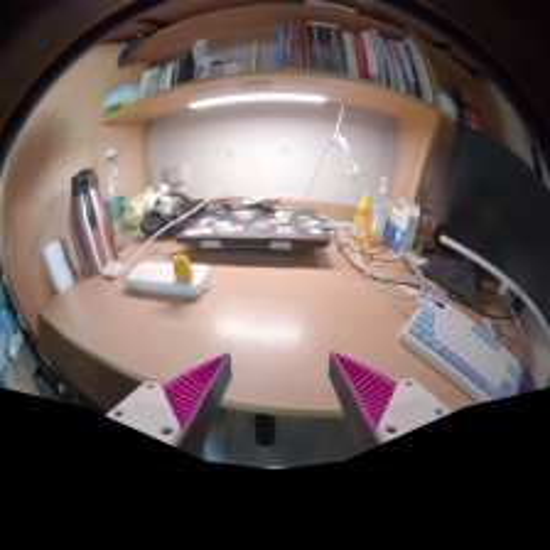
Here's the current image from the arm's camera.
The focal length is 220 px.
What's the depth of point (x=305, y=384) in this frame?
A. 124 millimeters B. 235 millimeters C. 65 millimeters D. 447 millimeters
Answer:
B.
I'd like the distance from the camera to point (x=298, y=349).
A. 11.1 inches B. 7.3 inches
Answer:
A.
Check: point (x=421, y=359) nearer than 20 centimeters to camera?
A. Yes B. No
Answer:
B.
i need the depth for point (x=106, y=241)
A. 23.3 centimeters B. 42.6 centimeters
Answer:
B.
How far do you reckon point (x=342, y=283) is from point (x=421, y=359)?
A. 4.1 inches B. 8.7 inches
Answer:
B.
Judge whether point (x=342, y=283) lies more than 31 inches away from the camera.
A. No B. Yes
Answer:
A.
